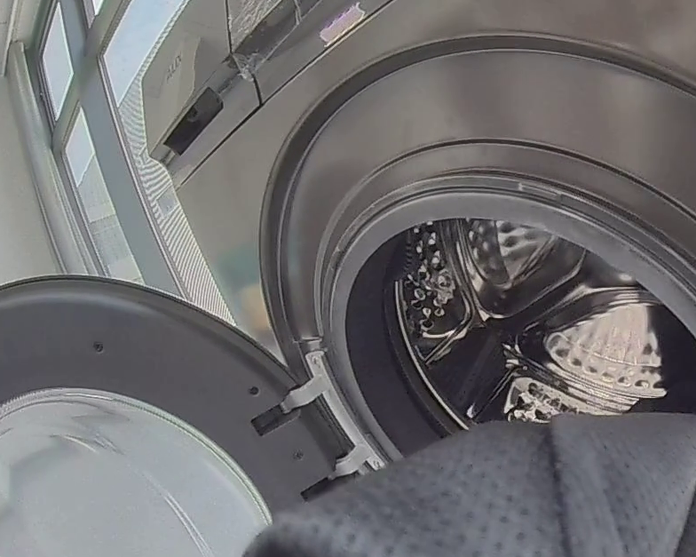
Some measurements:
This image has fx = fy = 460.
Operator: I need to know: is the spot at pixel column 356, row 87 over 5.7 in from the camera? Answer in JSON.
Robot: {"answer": true}
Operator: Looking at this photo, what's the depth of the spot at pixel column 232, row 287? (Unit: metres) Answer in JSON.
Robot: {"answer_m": 0.463}
